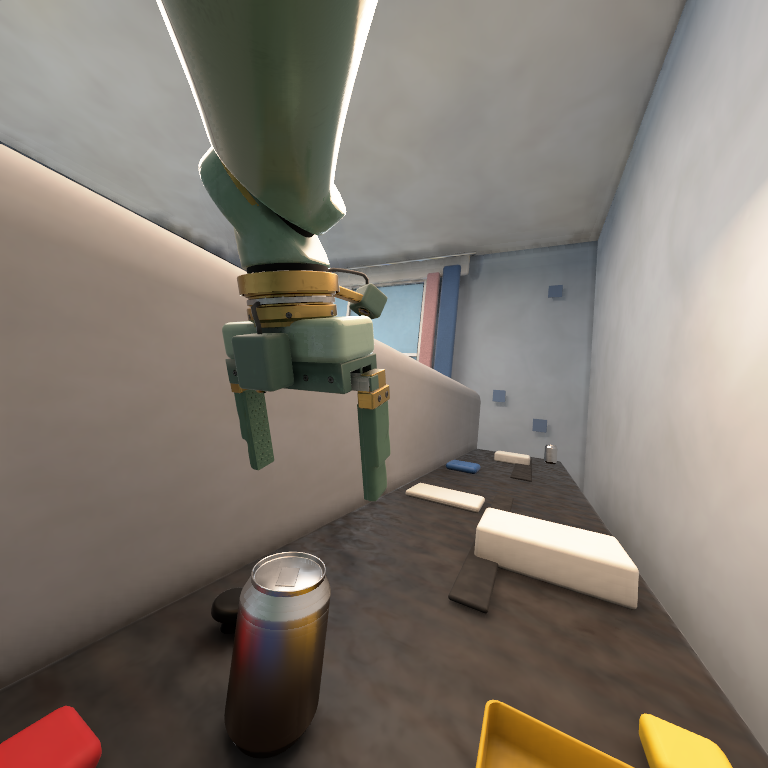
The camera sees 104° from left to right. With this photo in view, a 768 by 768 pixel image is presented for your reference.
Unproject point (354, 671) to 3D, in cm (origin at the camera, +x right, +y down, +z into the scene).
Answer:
(-2.7, 26.4, 27.7)

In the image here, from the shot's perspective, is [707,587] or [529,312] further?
[529,312]

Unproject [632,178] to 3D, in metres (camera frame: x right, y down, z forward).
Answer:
(1.383, -1.144, 1.675)

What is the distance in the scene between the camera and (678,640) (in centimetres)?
36.5

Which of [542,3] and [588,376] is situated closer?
[542,3]

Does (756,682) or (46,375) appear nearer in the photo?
(46,375)

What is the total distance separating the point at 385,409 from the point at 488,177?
2.434 m

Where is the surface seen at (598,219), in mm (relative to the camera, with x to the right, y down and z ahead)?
(1677, -1286, 2353)

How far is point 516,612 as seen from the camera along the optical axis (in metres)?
0.386

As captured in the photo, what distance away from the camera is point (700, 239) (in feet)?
2.951

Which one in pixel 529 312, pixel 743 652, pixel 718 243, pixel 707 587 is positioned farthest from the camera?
pixel 529 312

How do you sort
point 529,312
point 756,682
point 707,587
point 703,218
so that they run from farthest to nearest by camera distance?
1. point 529,312
2. point 703,218
3. point 707,587
4. point 756,682

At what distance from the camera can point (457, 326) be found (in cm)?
308.1

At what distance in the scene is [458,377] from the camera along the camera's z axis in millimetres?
3020

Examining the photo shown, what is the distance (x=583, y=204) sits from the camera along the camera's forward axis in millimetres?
2210

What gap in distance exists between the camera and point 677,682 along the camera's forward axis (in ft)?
0.993

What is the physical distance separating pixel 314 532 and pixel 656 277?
1.573 meters

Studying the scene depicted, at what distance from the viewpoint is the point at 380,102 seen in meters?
1.621

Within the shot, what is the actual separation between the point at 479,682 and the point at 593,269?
10.386ft

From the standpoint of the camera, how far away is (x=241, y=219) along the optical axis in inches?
7.11

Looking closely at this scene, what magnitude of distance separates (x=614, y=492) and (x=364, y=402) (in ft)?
6.388

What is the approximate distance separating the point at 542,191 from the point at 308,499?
255.4cm

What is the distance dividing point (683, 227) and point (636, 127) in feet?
3.566
